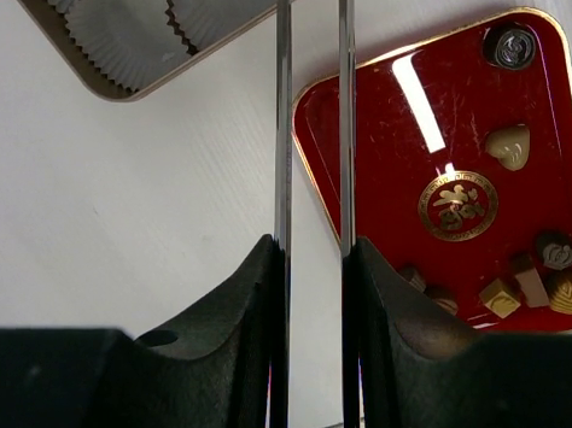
Question: Can you confirm whether the tan heart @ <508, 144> is to the right of the gripper? True or false?
Answer: True.

Question: Does the tray @ <433, 98> need moving right or left to be centred horizontally in the frame?
Answer: Left.

Question: Picture the gripper moving 81mm forward the way it points: would its fingertips end up past the tray @ <433, 98>? True or false?
Answer: False.

